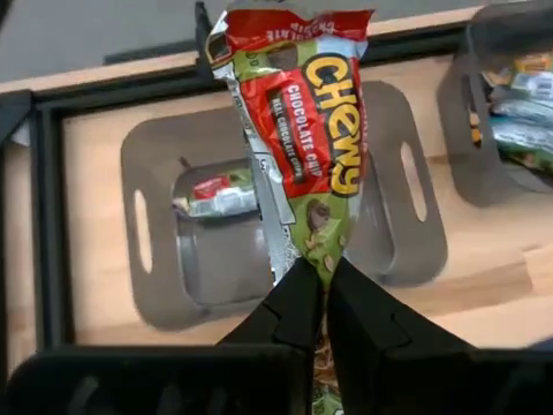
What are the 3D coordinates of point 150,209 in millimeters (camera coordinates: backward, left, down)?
(-320, 106, 2)

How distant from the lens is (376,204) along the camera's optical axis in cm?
31.4

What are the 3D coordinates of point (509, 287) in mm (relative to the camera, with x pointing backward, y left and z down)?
(-295, -191, 65)

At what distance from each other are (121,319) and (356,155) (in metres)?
0.277

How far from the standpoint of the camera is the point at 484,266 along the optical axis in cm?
30.0

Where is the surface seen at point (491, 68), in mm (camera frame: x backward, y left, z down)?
(-310, -183, -118)

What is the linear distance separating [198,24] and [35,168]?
178 millimetres

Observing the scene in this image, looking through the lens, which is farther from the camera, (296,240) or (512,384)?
(296,240)

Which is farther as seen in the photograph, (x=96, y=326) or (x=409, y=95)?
(x=409, y=95)

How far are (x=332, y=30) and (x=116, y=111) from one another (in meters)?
0.297

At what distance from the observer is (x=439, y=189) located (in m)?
0.314

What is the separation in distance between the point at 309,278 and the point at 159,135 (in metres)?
0.259

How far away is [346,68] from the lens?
89 mm

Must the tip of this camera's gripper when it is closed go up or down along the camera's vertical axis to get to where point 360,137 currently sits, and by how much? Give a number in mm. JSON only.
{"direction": "up", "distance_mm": 37}

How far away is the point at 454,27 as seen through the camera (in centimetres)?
32.4

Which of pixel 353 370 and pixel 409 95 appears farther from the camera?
pixel 409 95

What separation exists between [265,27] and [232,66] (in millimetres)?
12

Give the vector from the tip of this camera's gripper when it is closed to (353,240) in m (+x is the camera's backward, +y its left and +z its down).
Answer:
(-0.200, -0.050, 0.007)

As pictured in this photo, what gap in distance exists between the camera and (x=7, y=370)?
0.289m

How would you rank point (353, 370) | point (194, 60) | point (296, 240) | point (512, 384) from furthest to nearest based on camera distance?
point (194, 60), point (296, 240), point (353, 370), point (512, 384)

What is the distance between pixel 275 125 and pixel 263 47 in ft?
0.061

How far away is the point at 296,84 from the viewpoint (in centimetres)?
9.0

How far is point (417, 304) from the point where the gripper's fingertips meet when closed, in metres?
0.220

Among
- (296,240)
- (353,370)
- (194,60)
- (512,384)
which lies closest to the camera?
(512,384)

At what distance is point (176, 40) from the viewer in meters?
0.344

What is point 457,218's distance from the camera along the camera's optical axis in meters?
0.309

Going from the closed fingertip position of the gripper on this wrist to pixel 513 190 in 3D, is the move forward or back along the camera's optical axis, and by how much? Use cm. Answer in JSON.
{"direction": "forward", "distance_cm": 15.1}
